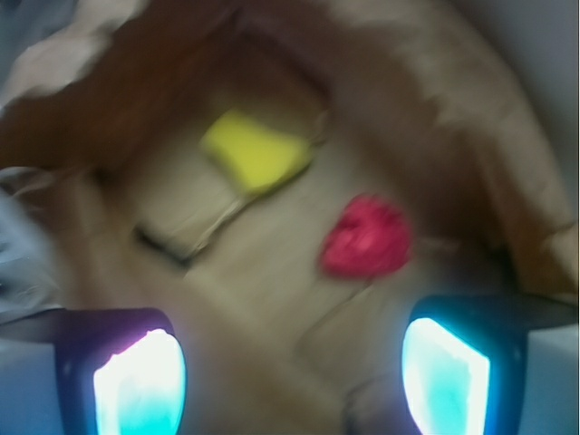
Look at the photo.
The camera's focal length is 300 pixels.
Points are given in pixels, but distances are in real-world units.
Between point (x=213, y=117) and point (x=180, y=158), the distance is 4 cm.
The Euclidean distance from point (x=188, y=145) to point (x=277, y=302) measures 13 cm.
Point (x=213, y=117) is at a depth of 22 cm.
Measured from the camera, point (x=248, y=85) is 22 cm away.
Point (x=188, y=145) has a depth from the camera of 22 cm.
